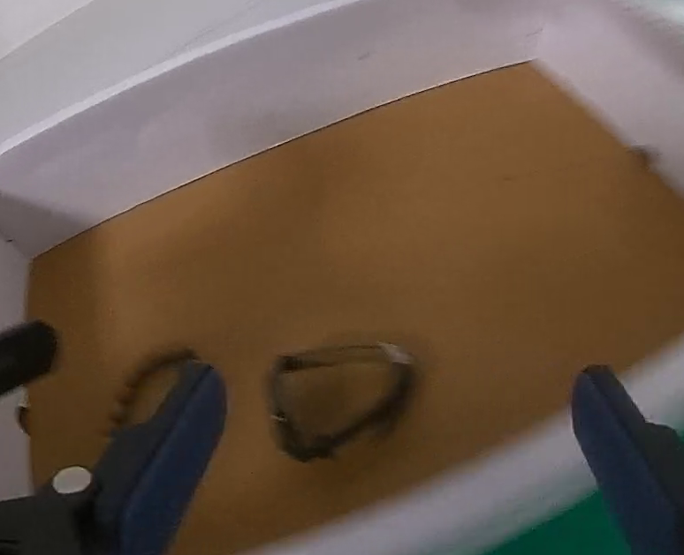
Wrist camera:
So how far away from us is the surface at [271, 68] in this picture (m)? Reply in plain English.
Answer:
Relative to the camera, the surface at [271, 68] sits at a depth of 0.343 m.
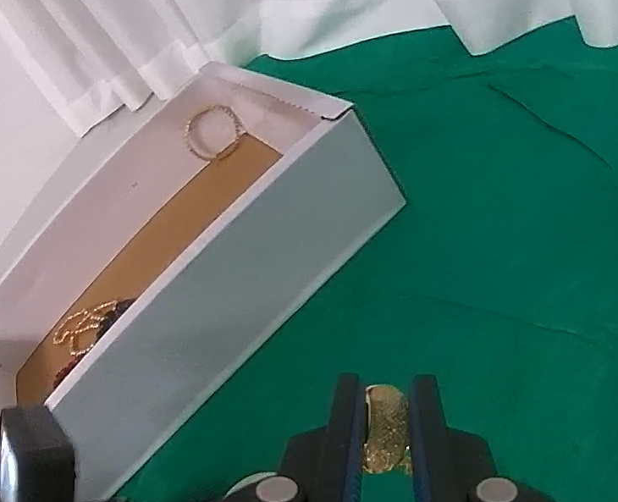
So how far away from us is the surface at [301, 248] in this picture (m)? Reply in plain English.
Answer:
Relative to the camera, the surface at [301, 248] sits at a depth of 0.377 m.
